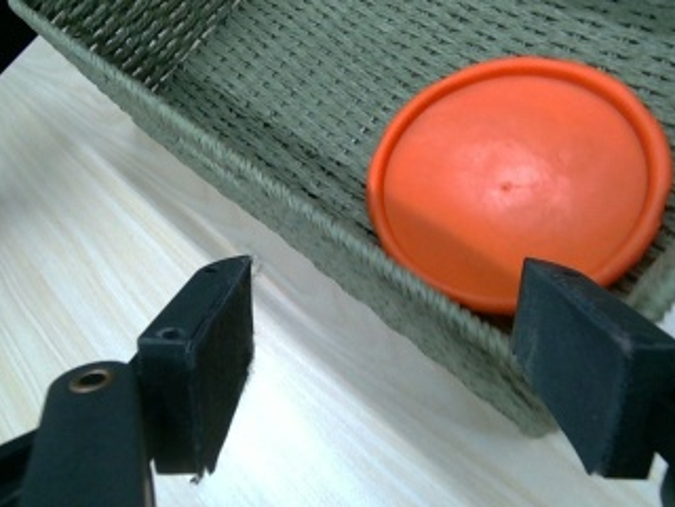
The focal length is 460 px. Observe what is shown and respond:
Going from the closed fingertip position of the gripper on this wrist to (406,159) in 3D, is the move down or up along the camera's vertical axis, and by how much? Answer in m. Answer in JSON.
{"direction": "up", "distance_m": 0.061}

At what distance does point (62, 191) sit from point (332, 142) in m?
0.249

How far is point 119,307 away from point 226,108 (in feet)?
0.555

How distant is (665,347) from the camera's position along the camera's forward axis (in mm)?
65

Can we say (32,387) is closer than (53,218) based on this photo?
Yes

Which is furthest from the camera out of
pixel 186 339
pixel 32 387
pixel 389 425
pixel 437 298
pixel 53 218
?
pixel 53 218

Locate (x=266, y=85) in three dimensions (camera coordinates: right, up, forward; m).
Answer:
(-0.055, 0.130, 0.356)

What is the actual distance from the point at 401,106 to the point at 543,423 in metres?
0.208

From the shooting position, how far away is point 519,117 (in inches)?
10.01

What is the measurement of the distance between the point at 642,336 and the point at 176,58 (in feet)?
1.325

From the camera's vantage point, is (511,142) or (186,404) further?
(511,142)

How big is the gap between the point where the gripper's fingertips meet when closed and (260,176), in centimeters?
7.3

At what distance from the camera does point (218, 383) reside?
0.078 metres

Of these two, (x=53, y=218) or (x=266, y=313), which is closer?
(x=266, y=313)

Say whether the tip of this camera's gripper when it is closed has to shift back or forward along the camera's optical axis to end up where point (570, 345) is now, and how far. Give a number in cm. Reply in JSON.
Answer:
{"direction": "back", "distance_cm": 3.2}

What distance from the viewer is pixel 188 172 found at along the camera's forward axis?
351mm

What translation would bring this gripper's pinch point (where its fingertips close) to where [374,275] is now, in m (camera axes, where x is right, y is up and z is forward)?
(0.003, -0.001, 0.043)

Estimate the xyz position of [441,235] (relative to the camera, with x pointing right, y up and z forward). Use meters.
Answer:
(0.056, 0.010, 0.245)

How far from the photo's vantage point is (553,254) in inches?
8.80

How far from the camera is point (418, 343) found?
0.768 feet

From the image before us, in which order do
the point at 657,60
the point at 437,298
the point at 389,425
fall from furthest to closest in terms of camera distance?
1. the point at 657,60
2. the point at 389,425
3. the point at 437,298

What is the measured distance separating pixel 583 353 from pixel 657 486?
0.170 m

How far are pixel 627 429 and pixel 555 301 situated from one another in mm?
24

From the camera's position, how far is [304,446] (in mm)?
247

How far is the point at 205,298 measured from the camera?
0.269 feet

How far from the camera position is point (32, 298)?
14.12 inches

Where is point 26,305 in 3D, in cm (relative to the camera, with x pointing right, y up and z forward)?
(-24.4, -4.1, 35.8)
